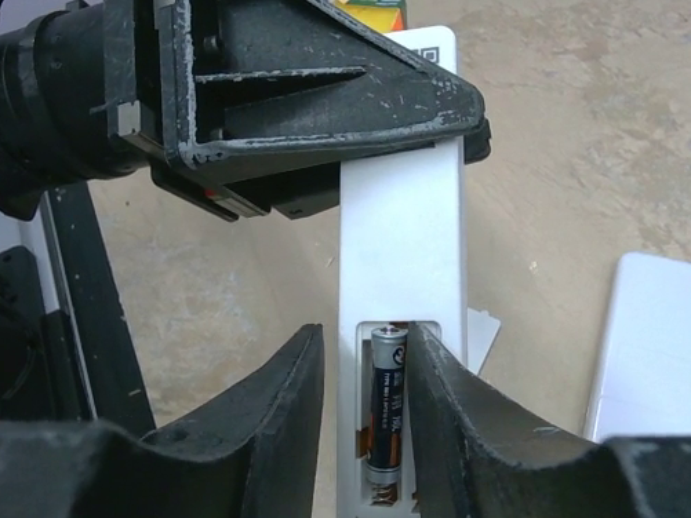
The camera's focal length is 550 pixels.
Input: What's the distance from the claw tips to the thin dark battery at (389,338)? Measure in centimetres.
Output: 0.8
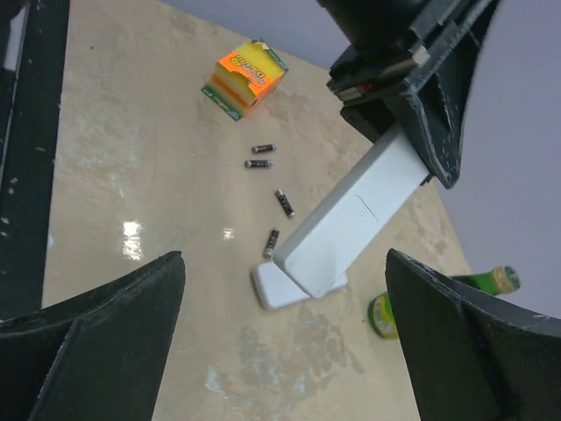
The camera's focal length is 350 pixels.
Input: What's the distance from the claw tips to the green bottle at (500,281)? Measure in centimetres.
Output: 30.4
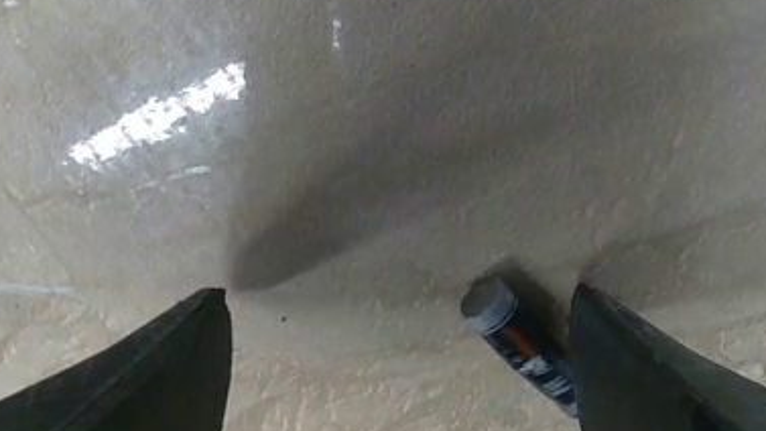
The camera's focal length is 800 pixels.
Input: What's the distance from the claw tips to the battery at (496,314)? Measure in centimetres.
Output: 1.8
